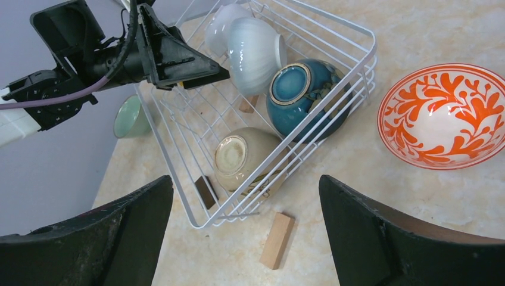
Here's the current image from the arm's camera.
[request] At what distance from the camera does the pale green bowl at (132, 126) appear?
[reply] 61.6 cm.
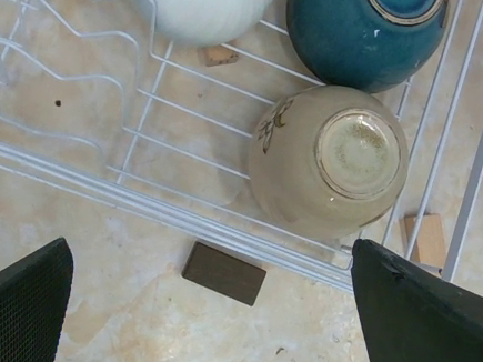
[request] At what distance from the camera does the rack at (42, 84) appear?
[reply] 37.3 cm.
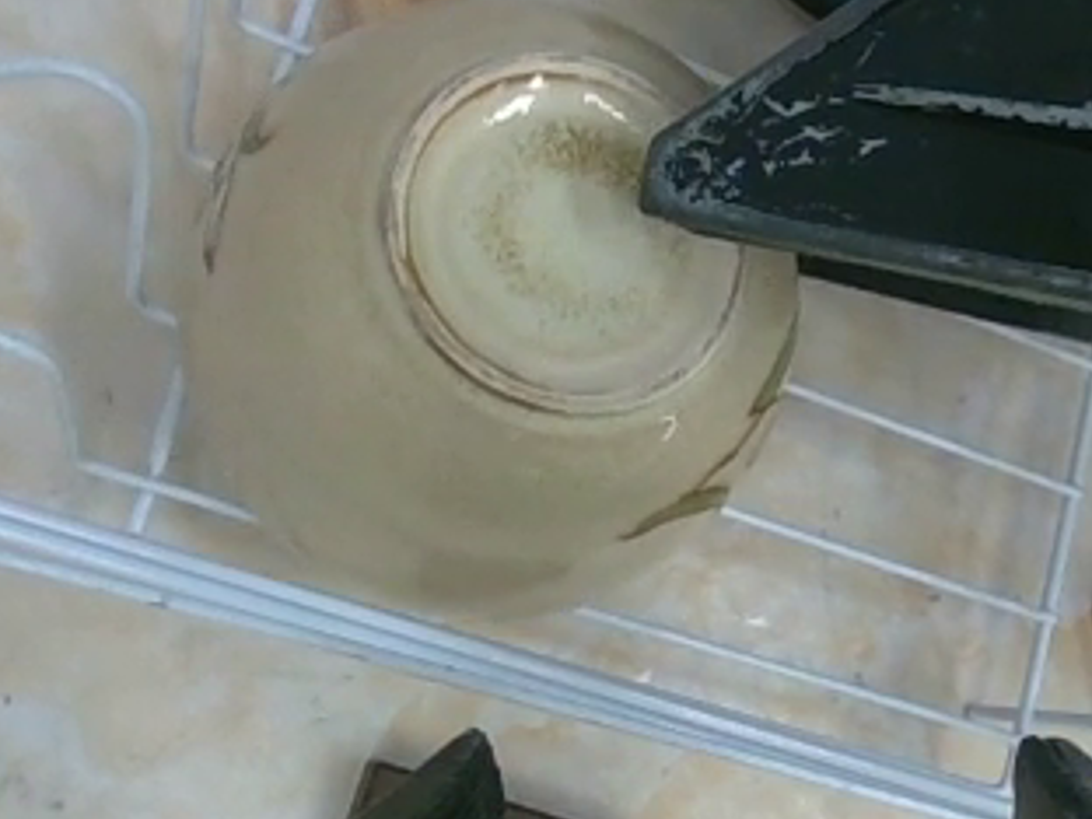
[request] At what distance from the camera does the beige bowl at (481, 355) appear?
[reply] 23.5 cm.
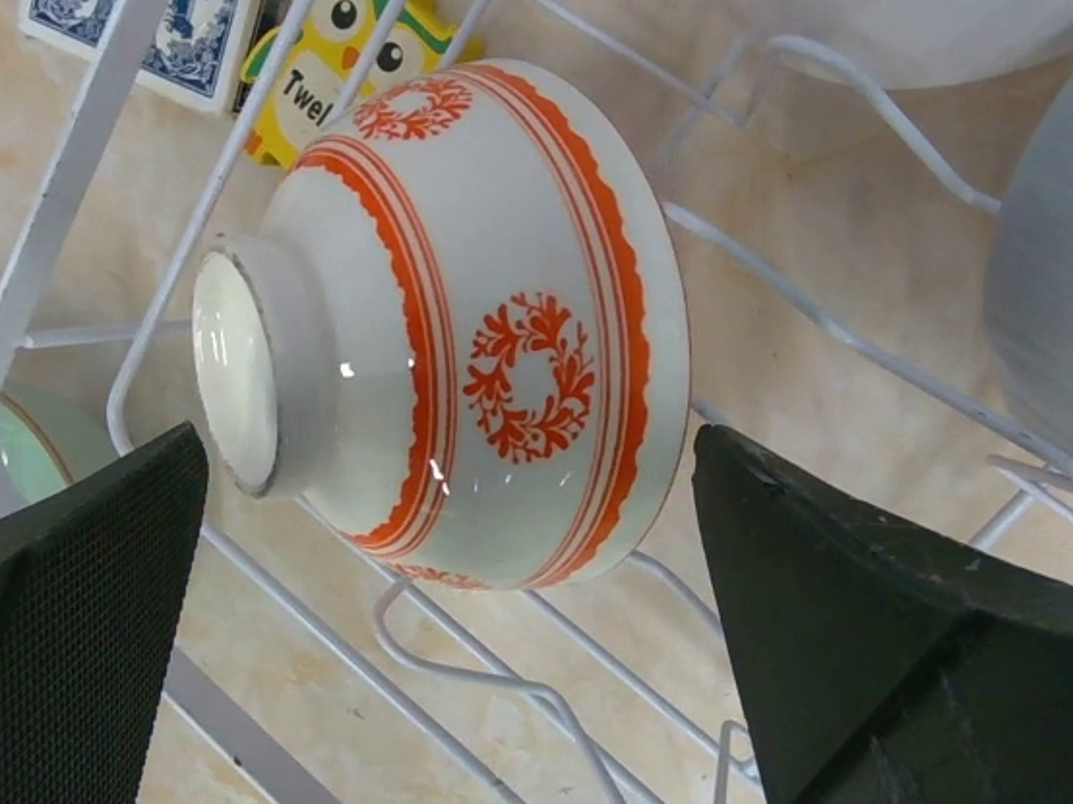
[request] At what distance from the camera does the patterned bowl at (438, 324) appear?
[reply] 13.2 cm.
